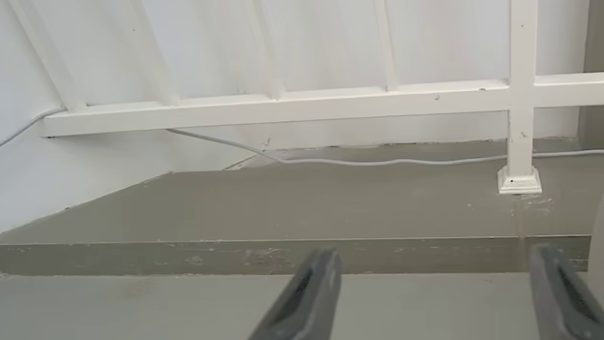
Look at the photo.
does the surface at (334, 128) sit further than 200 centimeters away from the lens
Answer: Nope.
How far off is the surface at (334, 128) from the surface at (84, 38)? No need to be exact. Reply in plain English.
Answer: Straight line: 48 centimeters.
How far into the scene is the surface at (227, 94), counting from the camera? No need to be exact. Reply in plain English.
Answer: 112 centimeters or so.
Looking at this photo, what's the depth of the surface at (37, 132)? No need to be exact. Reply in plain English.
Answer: Maybe 100 centimeters.
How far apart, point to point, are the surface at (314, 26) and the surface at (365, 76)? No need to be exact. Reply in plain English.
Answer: 13 centimeters
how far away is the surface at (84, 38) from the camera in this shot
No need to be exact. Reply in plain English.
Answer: It's roughly 98 centimeters from the lens.
